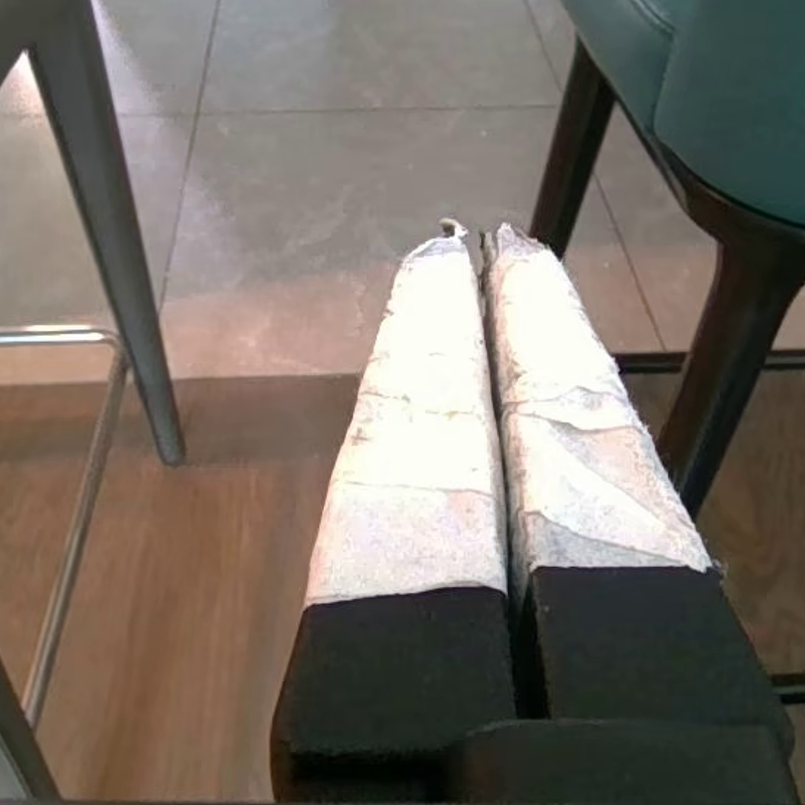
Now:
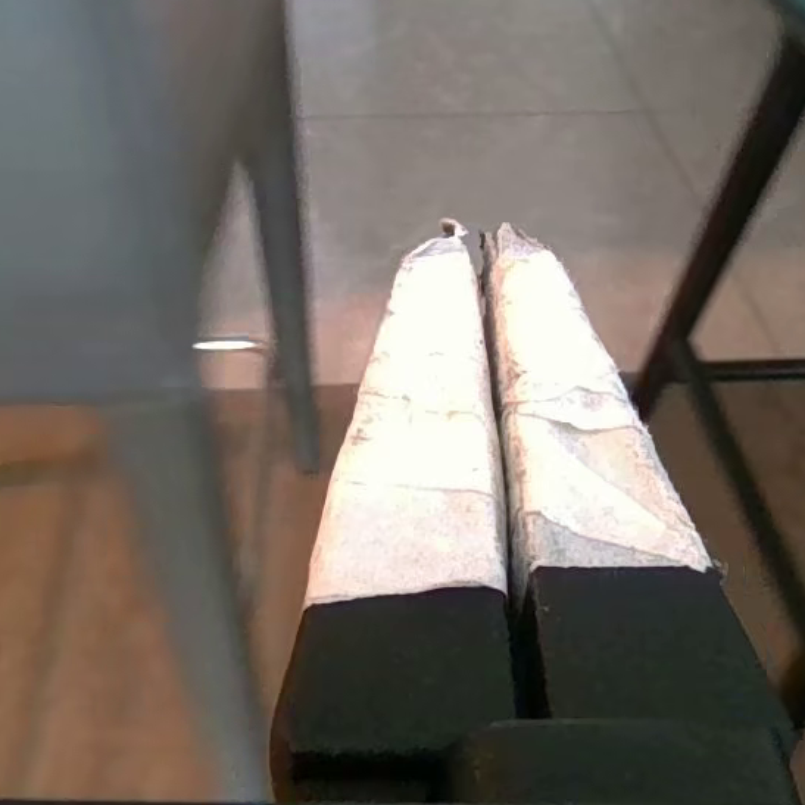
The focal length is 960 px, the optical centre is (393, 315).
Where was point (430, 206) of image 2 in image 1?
[337, 201]
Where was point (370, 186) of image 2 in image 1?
[277, 181]
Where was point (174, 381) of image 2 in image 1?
out of view
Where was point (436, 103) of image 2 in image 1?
[355, 99]
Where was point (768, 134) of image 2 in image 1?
[580, 127]
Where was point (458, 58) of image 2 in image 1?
[383, 53]
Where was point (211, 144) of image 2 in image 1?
out of view
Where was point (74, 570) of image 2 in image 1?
out of view
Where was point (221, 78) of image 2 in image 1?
out of view
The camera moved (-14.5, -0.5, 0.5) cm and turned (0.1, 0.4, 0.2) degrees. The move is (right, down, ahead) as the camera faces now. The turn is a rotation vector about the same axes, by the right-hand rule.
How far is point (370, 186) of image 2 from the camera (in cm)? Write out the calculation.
In image 1: (277, 181)
Lens distortion: small
Corrected for the turn = (277, 181) rotated by (-0.1, -0.4, -0.2) degrees = (270, 183)
Shift in x = 270 - 370 = -100 px
Pixels from centre = 270 - 393 = -123 px
Depth = (focal length * move right - pixels from centre * move ahead) / shift = (960 * (-14.5) - (-123) * 0.5) / (-100) = (-13920 - (-61.5)) / (-100) = -13858.5 / (-100) = 138.6 cm
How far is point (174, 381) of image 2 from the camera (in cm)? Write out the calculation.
In image 1: out of view, so can't triangulate
Depth by eye ≈ 33.2 cm
